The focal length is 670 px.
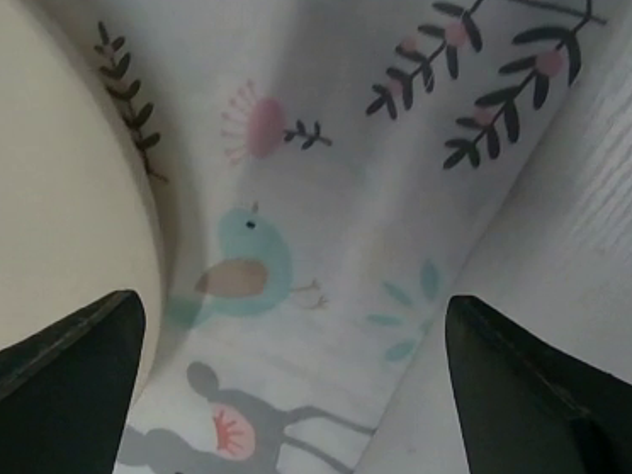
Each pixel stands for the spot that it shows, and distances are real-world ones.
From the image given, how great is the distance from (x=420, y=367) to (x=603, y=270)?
2.42 inches

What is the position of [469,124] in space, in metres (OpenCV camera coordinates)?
(0.038, -0.028, 0.163)

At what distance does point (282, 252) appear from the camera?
0.642 feet

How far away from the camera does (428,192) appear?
0.175m

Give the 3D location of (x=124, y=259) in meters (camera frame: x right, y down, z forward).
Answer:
(-0.058, 0.007, 0.204)

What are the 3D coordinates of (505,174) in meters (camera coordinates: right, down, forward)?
(0.048, -0.016, 0.167)

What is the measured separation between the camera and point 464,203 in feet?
0.569

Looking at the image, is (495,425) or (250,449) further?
(250,449)

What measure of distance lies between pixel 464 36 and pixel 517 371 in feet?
0.286

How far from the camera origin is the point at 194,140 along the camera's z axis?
185 millimetres

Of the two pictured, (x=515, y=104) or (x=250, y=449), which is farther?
(x=250, y=449)

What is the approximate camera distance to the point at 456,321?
0.458 feet

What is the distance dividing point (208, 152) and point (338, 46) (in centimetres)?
4.8

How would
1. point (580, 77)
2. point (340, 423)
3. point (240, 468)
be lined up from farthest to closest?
point (240, 468) → point (340, 423) → point (580, 77)

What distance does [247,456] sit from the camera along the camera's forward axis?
242mm

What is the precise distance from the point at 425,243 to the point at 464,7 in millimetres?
63

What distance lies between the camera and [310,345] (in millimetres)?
210

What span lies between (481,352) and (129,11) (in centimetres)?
12.3

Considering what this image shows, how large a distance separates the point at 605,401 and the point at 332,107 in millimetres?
107

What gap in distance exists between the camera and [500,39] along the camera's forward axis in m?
0.152

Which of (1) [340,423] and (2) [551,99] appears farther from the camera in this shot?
(1) [340,423]

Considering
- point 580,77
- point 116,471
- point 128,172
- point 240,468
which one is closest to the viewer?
point 580,77

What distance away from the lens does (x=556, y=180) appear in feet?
0.542
